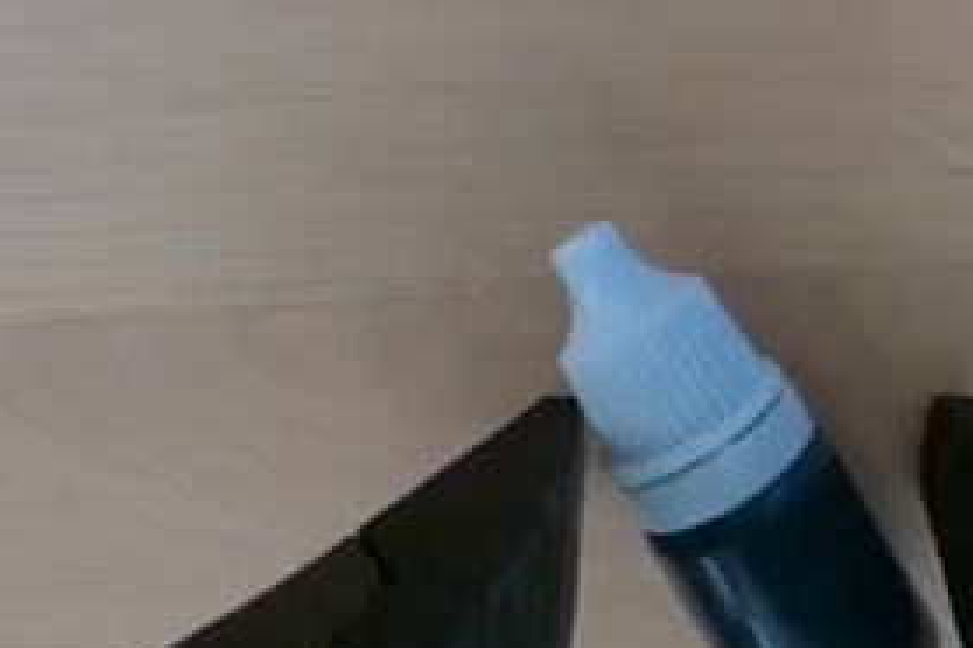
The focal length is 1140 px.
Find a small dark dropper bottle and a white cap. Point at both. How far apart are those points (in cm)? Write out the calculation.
Small dark dropper bottle: at (771, 548), depth ≈ 9.7 cm
White cap: at (694, 408), depth ≈ 9.8 cm
Difference in the image plane ≈ 1.3 cm
Depth difference = 9.8 - 9.7 = 0.1 cm
Distance = sqrt(difference in the image plane^2 + depth difference^2) = sqrt(1.3^2 + 0.1^2) = 1.3 cm
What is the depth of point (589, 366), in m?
0.10
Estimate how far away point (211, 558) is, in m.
0.12
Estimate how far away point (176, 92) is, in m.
0.11
